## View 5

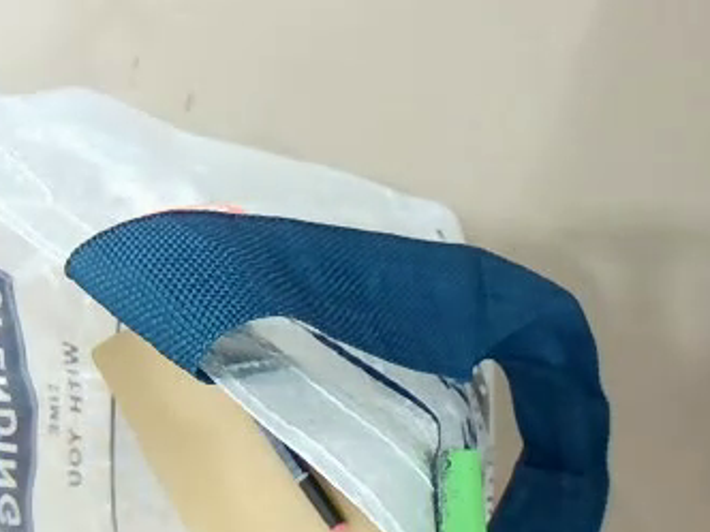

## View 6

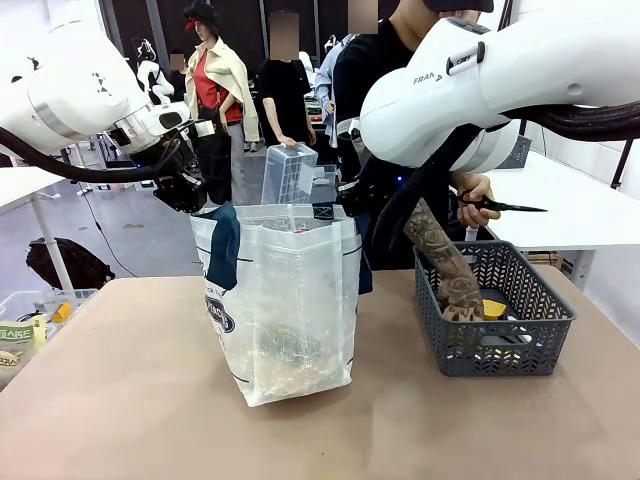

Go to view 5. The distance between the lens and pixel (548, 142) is 37 centimetres.
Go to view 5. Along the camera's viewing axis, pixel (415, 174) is 39 centimetres out.
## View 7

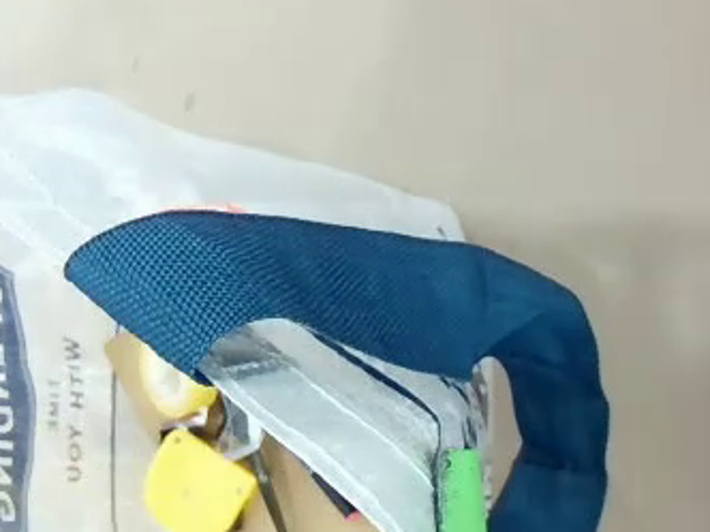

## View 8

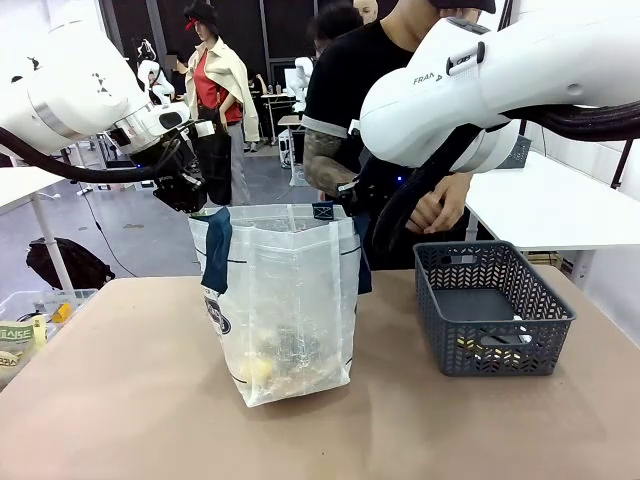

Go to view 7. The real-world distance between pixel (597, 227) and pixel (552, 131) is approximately 5 centimetres.
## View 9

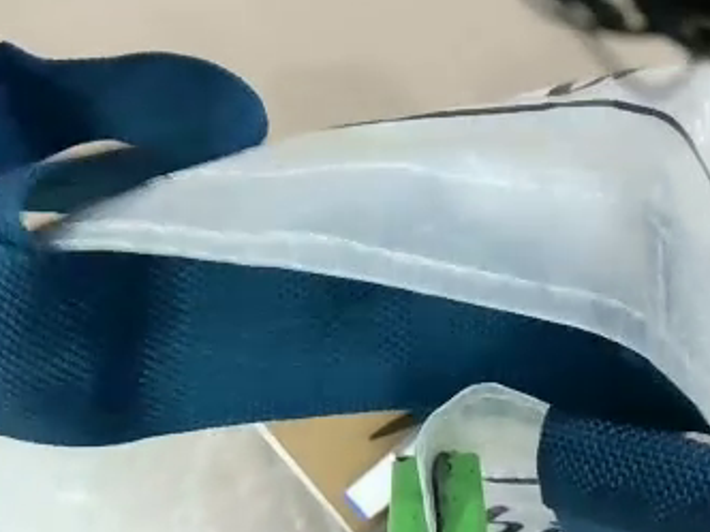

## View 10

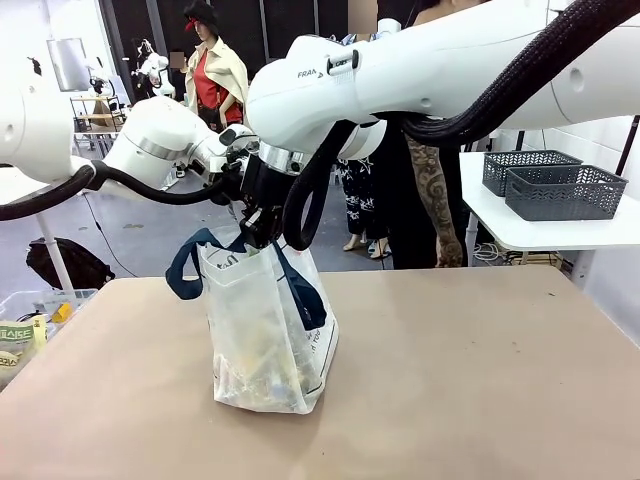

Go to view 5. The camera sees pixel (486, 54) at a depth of 39 centimetres.
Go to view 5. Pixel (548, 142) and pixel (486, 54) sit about 6 centimetres from each other.
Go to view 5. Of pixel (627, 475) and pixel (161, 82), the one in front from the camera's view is pixel (627, 475).
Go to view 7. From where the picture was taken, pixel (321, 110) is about 41 centimetres away.
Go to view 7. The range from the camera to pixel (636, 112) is 35 centimetres.
